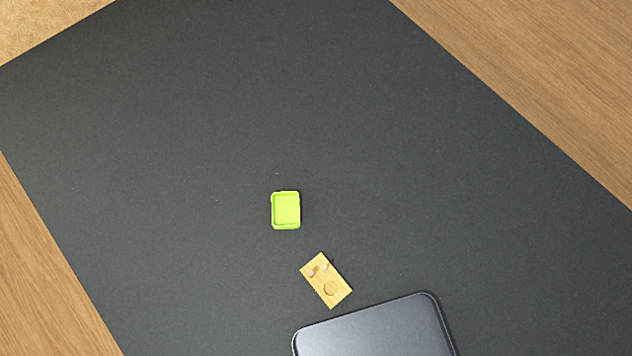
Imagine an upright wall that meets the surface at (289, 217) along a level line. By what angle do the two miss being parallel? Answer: 90°
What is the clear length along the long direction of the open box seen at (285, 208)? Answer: 0.063 m
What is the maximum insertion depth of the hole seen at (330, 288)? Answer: 0.009 m
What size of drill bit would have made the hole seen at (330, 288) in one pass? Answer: 0.025 m
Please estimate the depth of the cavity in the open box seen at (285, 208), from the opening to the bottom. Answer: 0.019 m
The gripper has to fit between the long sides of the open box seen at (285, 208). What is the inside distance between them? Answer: 0.048 m
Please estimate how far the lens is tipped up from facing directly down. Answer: 20°
